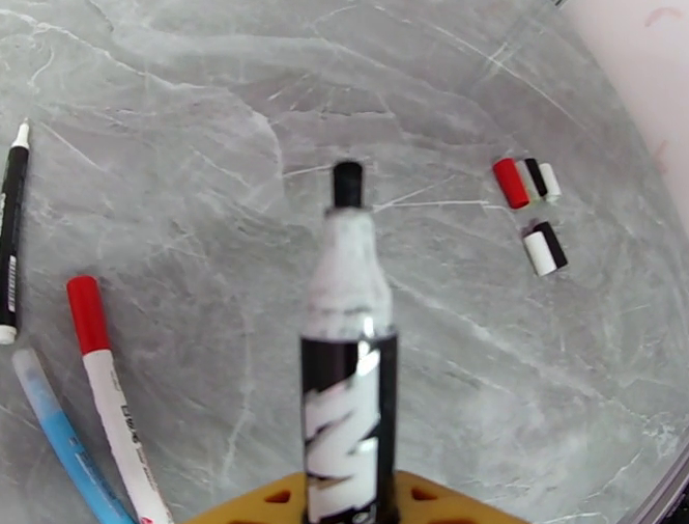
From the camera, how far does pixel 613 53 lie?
0.541 meters

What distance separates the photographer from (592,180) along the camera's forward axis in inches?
15.13

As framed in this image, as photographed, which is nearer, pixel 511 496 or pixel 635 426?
pixel 511 496

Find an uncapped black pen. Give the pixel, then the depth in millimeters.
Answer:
[347, 362], 58 millimeters

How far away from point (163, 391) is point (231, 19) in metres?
0.273

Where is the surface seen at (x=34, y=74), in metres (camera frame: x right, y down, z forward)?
(-0.220, -0.134, 0.220)

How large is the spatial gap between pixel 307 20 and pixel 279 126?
4.85 inches

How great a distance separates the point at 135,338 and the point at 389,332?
17.8 cm

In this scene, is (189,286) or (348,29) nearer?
(189,286)

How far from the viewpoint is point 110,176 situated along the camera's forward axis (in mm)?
220

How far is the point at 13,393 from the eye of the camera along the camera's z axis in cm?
16.1

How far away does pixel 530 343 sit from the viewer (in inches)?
11.06

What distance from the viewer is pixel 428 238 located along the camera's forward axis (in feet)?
0.918

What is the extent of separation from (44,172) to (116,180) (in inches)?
1.99

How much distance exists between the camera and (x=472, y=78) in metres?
0.366

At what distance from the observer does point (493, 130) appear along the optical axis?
34.7 cm

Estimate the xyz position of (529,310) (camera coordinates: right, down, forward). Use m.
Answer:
(0.133, 0.034, 0.290)

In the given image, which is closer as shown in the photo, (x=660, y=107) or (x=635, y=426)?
(x=635, y=426)
